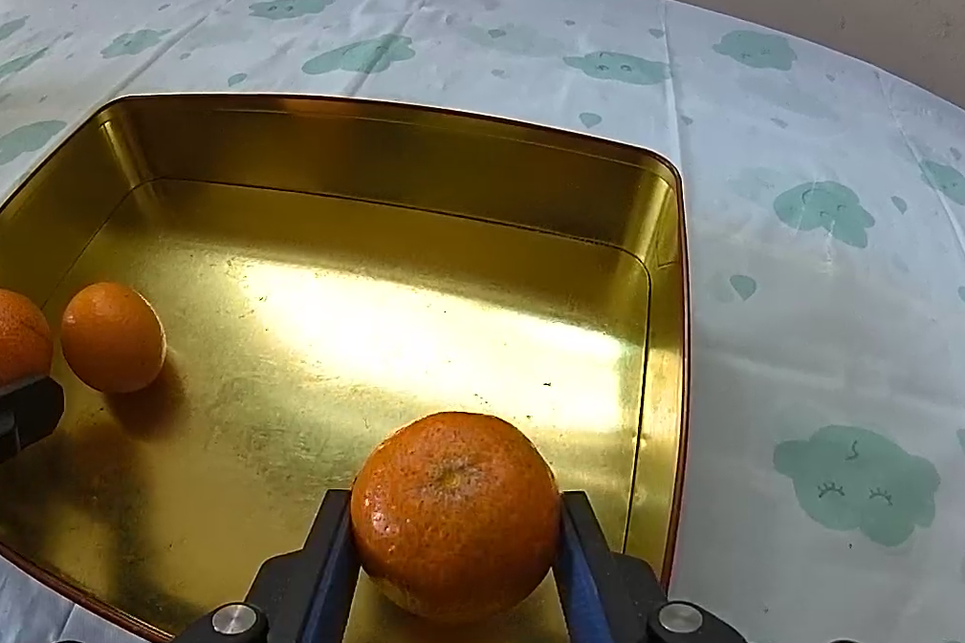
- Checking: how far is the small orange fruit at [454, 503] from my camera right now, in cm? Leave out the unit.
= 10.0
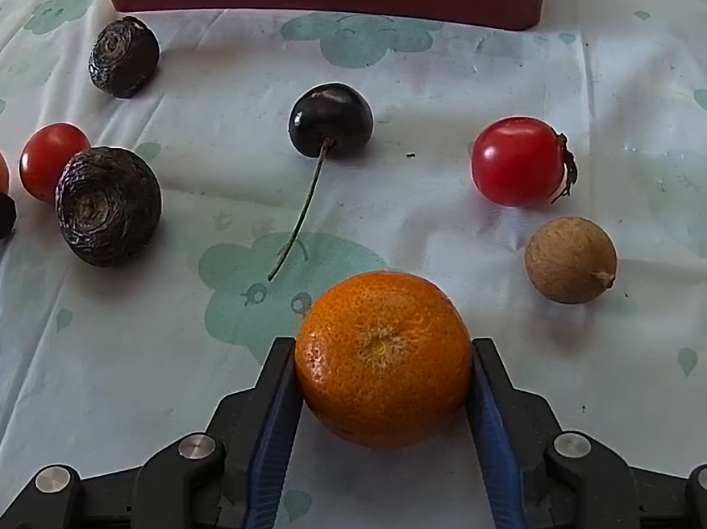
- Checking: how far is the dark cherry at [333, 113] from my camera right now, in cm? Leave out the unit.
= 15.5
